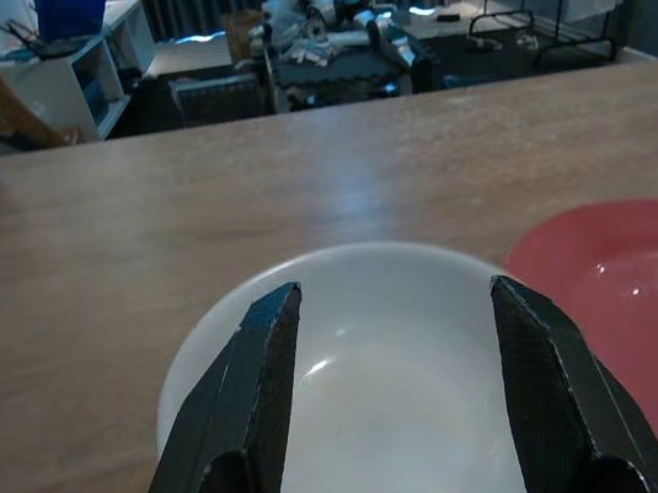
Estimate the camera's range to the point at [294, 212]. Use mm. roughly 382mm
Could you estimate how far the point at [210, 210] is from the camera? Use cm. roughly 39.7cm
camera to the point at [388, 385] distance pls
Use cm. roughly 22.2cm
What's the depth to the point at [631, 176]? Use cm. roughly 37.4cm
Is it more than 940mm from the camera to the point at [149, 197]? no
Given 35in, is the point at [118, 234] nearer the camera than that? yes
